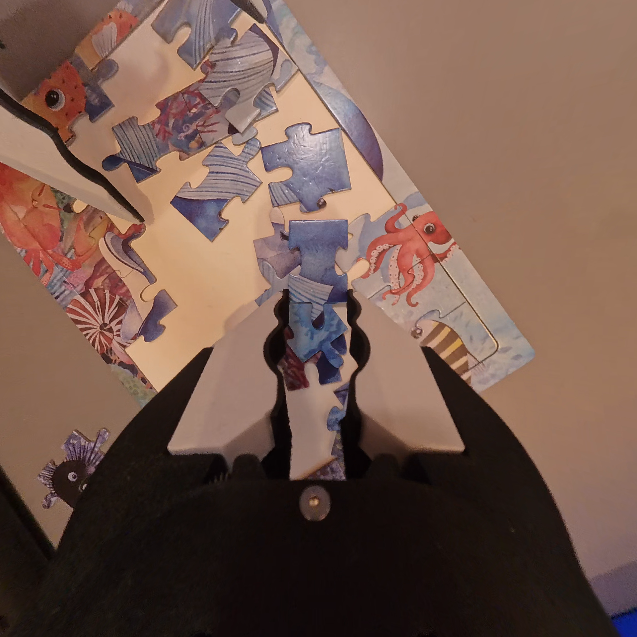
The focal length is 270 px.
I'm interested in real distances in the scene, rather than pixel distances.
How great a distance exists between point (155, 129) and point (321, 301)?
14.1cm

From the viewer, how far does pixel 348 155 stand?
0.151m

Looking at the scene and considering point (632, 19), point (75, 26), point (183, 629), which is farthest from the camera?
point (75, 26)

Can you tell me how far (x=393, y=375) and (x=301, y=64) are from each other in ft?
0.571

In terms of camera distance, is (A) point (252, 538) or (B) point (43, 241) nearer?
(A) point (252, 538)

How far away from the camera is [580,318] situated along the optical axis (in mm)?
150

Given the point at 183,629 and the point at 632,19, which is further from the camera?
the point at 632,19

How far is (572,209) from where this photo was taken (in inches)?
5.70

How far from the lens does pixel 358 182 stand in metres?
0.152

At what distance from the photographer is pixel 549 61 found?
0.139 meters

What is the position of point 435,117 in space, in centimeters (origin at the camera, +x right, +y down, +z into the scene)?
(6.4, -10.9, 14.6)

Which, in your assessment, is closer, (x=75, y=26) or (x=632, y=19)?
(x=632, y=19)

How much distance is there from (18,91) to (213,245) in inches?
5.83

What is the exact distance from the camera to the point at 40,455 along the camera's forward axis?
7.22 inches

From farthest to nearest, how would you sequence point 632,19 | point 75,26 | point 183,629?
point 75,26
point 632,19
point 183,629

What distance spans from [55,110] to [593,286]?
327 millimetres

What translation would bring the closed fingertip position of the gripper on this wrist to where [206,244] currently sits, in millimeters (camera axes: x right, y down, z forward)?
(-68, -30, 10)

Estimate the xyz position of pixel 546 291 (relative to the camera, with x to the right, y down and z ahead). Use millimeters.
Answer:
(128, -15, 150)

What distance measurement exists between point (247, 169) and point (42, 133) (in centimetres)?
8.5

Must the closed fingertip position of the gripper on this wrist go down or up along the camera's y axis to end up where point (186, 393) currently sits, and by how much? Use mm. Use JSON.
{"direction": "down", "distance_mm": 36}

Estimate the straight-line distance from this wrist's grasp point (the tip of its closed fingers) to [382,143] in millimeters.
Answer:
90

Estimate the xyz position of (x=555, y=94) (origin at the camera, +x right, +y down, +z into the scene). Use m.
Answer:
(0.124, -0.117, 0.140)

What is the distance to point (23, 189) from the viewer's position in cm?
16.6

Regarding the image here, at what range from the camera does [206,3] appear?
148 mm

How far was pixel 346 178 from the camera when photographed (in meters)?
0.152

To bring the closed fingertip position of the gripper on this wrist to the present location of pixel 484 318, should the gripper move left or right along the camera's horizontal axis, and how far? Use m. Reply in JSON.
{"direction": "right", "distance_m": 0.095}

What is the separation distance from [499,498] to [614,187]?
0.183 meters
